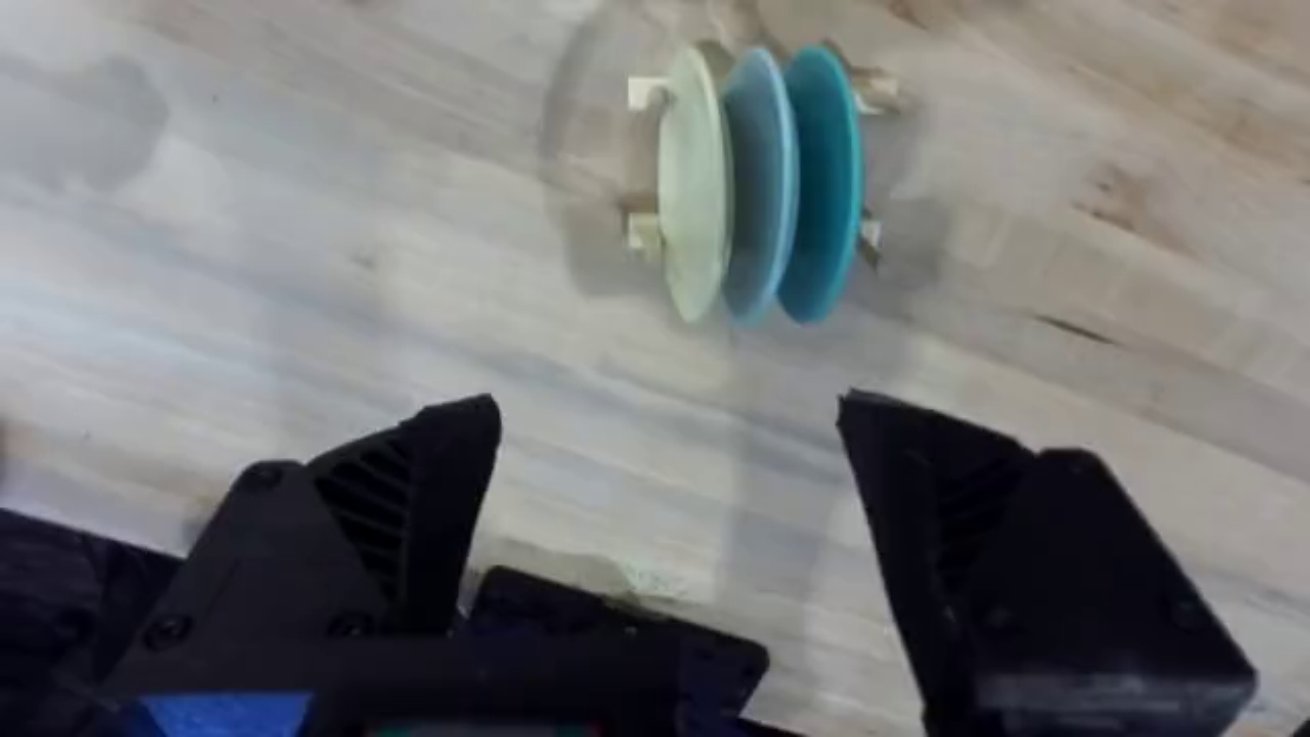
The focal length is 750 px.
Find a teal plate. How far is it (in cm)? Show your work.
Location: (823, 181)
Edges: (819, 318), (826, 50)
Size in pixels = sqrt((826 - 819)^2 + (318 - 50)^2) = 268 px
Actual size: about 9.8 cm
Depth = focal length * actual size / size in pixels = 750 * 9.8 / 268 = 27.4 cm
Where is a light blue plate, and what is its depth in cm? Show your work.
Location: (758, 181)
Edges: (759, 314), (762, 50)
Size in pixels = sqrt((762 - 759)^2 + (314 - 50)^2) = 264 px
Actual size: about 9.6 cm
Depth = focal length * actual size / size in pixels = 750 * 9.6 / 264 = 27.3 cm
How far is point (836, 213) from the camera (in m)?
0.268
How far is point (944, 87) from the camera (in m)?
0.361
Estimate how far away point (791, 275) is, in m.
0.304
